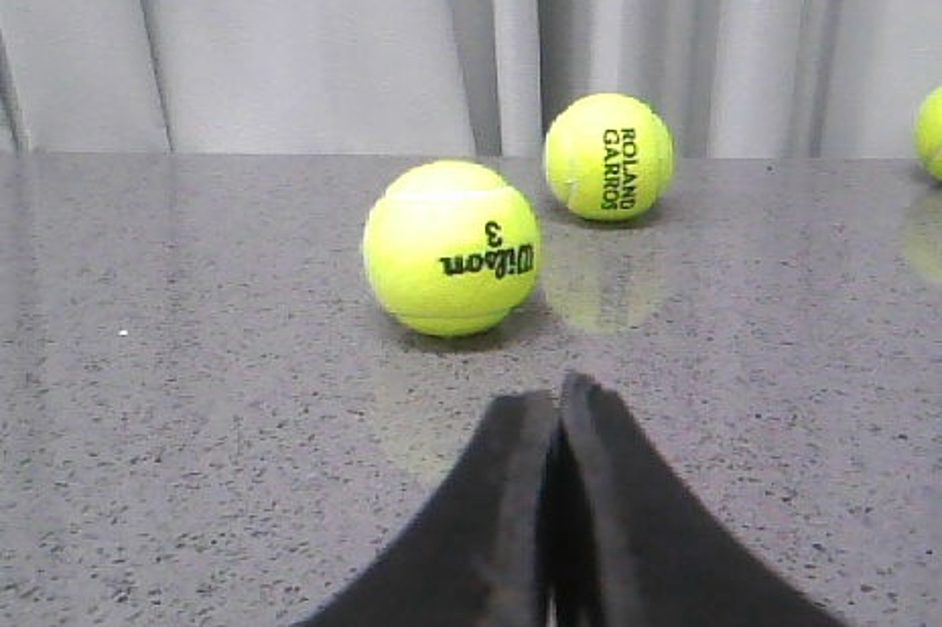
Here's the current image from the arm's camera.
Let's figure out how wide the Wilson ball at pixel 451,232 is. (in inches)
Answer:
2.6
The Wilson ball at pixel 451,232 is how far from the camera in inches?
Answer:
14.0
